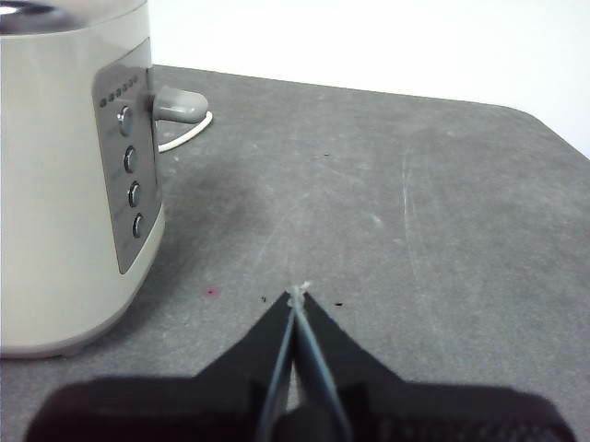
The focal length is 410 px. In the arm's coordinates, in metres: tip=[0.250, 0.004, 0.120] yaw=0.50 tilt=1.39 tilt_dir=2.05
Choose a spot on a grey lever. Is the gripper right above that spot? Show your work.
Grey lever: pixel (180, 103)
Spot straight below the gripper: below the image
Error right in the image ≈ -0.073 m
Error up in the image ≈ 0.140 m
Image right, in the arm's axes = (cos(yaw), sin(yaw)) = (cos(0.50), sin(0.50)) = (0.878, 0.479)
Image up, in the arm's axes = (-sin(yaw), cos(yaw)) = (-0.479, 0.878)
Move = error right × image right + error up × image up = -0.073 × (0.878, 0.479) + 0.140 × (-0.479, 0.878) = (-0.131, 0.088) m
New position = tip + move = (0.250, 0.004) + (-0.131, 0.088) = (0.119, 0.092) m
Length of the move = √((-0.131)² + 0.088²) = 0.158 m
Lined up (within 0.02 m)? 0.158 ≥ 0.02, so no
